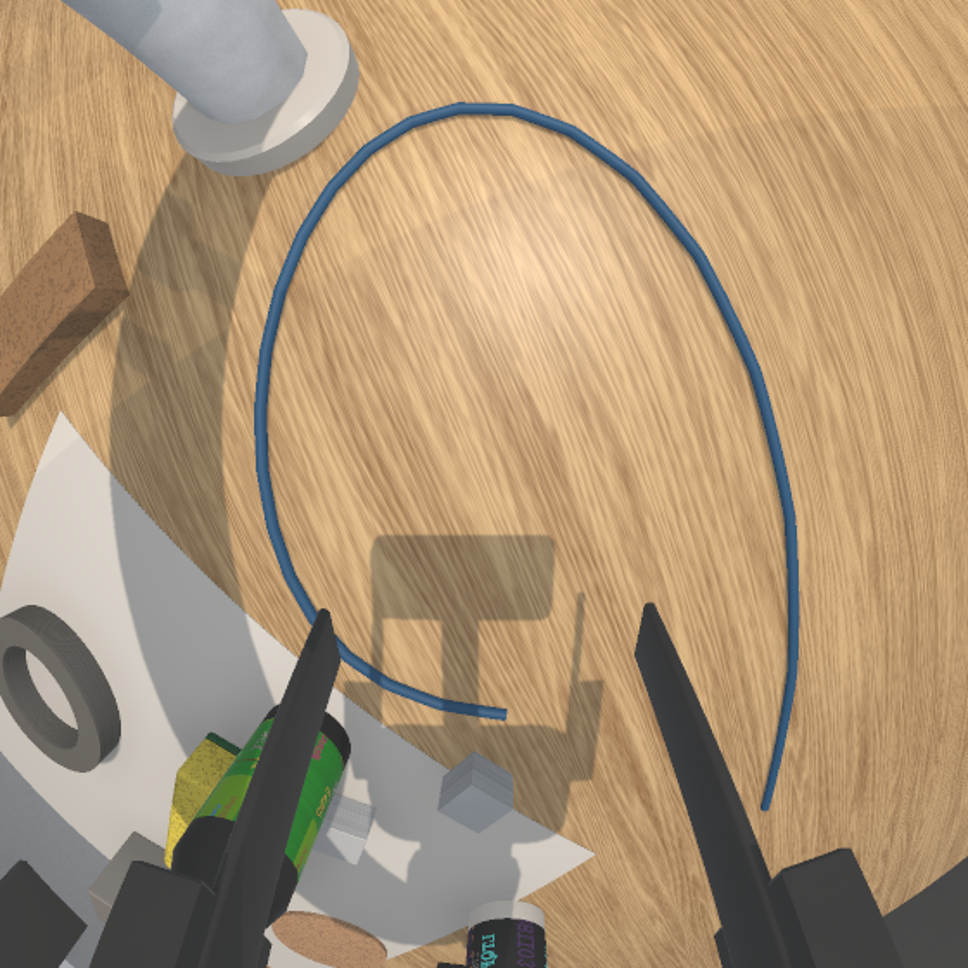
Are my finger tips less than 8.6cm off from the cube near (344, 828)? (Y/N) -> N
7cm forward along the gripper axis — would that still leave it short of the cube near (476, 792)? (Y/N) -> N
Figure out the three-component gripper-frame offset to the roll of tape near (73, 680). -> left by 23.3cm, down by 9.7cm, forward by 4.5cm
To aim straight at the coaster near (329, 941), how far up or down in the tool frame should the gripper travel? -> down by 33.7cm
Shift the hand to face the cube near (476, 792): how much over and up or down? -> left by 0.4cm, down by 12.1cm
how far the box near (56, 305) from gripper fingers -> approximately 24.0cm
